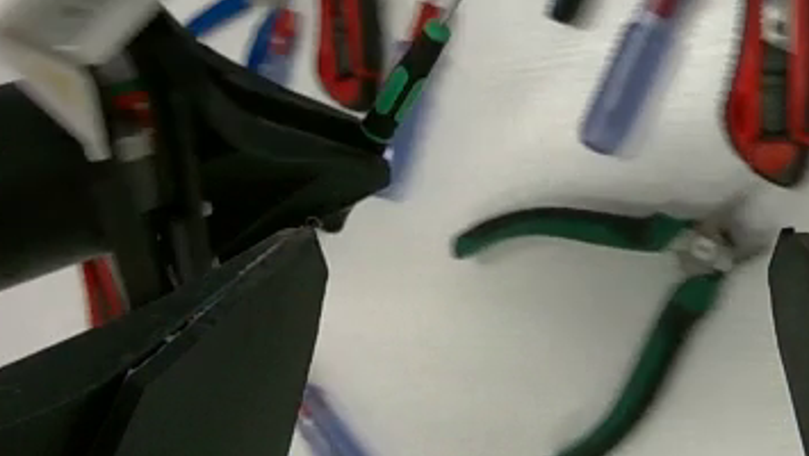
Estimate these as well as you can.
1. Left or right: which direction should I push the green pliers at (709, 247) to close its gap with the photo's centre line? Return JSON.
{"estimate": "left"}
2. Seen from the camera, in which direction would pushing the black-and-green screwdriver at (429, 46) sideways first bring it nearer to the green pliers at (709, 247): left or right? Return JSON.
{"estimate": "right"}
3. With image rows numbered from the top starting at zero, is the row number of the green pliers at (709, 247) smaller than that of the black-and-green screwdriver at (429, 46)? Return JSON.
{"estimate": "no"}
